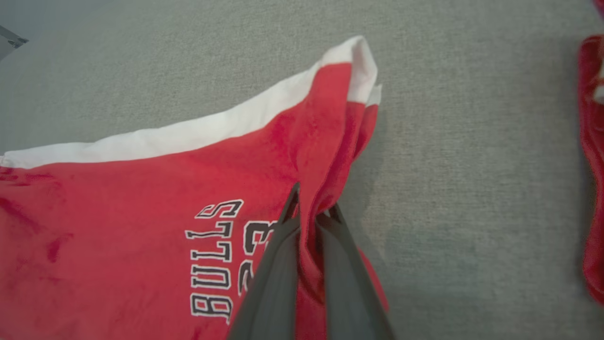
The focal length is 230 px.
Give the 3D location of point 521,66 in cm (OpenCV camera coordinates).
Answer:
(11.7, -5.5, 11.6)

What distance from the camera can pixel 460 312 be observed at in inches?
3.88

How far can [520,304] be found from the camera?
9.3 cm

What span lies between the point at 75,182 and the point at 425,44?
0.819 ft

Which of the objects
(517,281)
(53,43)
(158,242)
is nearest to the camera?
(517,281)

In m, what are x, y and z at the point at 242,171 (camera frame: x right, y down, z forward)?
(-0.032, 0.001, 0.128)

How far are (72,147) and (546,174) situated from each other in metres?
0.305

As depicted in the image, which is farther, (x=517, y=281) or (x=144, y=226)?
(x=144, y=226)

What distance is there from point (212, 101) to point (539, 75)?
0.633 feet

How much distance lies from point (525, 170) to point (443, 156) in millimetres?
36

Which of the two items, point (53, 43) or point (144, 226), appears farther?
point (53, 43)

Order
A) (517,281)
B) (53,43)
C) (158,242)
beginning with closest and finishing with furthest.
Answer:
(517,281) → (158,242) → (53,43)

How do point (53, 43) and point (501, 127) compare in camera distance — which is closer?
point (501, 127)

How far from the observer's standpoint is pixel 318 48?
15.1 centimetres

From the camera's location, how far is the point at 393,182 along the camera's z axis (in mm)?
118

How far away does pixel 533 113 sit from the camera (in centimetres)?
10.9

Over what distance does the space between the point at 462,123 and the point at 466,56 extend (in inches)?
1.62

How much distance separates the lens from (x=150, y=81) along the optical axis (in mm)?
189

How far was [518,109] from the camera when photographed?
0.112 meters

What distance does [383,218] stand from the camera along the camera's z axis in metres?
0.115

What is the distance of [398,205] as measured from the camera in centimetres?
11.5

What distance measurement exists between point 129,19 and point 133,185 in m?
0.193

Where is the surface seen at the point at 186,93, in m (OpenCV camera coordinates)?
(-0.086, -0.058, 0.174)
